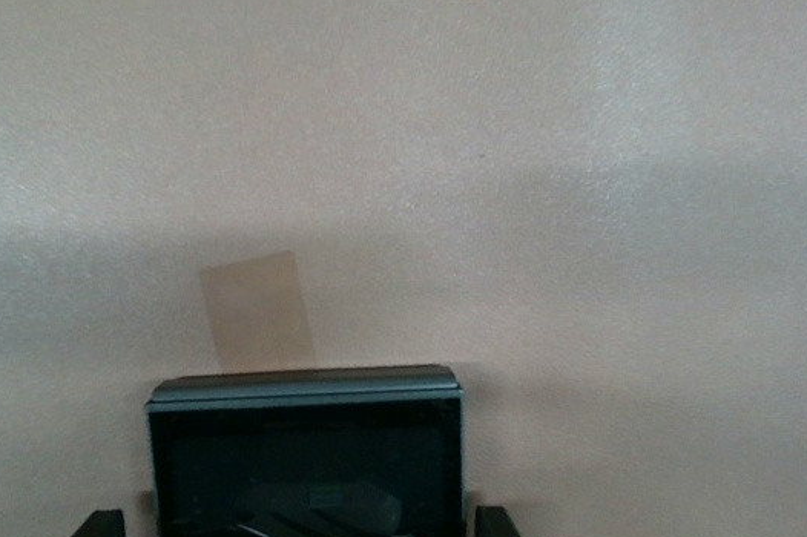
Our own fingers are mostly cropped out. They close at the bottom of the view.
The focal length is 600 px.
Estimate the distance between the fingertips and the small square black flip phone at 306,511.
~0.032 m
